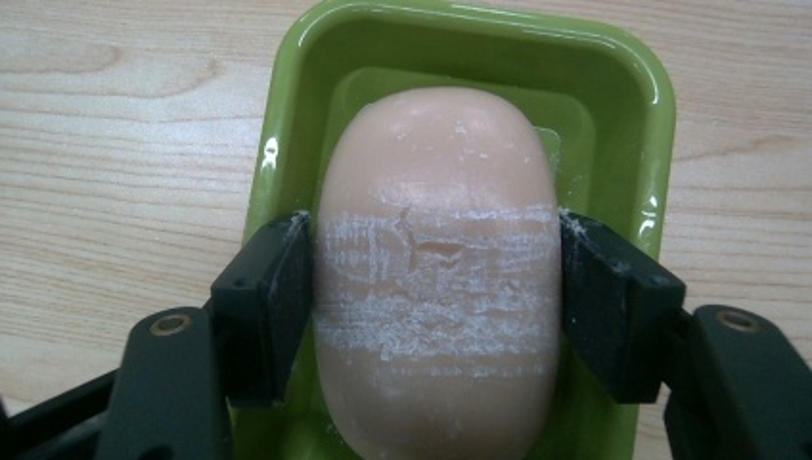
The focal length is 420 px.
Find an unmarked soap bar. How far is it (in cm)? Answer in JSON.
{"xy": [435, 259], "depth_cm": 7.6}
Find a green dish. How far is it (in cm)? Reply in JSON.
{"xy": [479, 45], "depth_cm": 9.4}
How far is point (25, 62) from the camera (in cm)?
13.6
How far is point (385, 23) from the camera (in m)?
0.093
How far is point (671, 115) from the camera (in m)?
0.086
